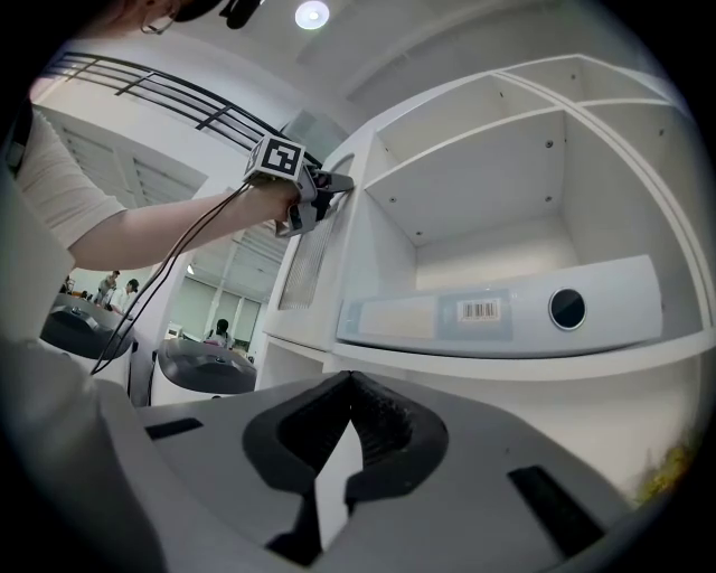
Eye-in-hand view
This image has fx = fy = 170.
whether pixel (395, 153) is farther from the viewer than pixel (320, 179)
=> yes
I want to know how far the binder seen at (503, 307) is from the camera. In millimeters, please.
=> 100 mm
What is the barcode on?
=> The spine of the binder
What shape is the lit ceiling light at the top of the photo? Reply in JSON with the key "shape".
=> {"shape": "round"}
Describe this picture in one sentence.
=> A wide-angle view over a dark gripper shows a pale binder lying in a white shelving unit, while a person on the left holds another gripper device with a square black-and-white marker against the unit.
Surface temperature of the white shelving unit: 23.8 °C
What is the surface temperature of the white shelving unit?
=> 23.8 °C
